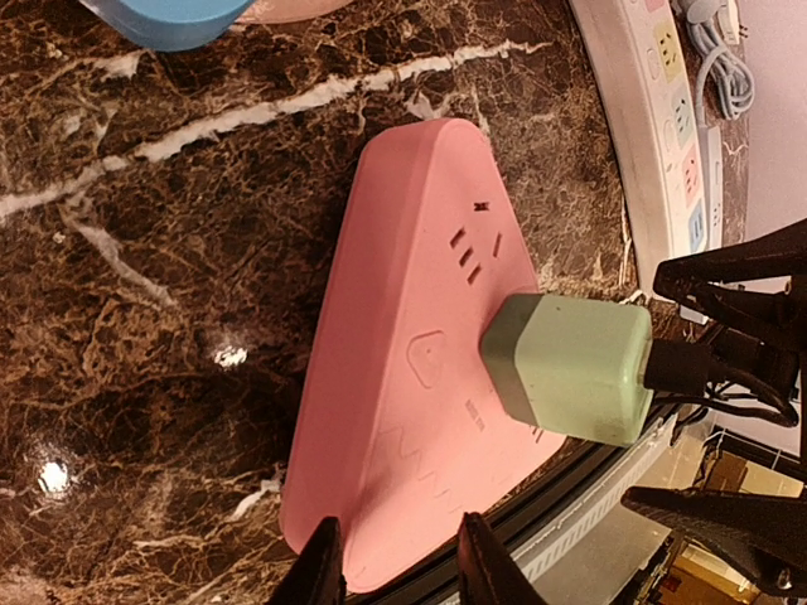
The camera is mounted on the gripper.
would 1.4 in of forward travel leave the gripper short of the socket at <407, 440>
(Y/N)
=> N
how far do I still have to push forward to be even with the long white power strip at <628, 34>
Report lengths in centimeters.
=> 13.2 cm
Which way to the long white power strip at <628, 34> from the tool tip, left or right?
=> Right
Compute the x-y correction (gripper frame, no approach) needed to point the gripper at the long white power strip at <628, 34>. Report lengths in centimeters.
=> Right by 10.8 cm, then up by 14.0 cm
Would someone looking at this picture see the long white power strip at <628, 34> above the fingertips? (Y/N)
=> Y
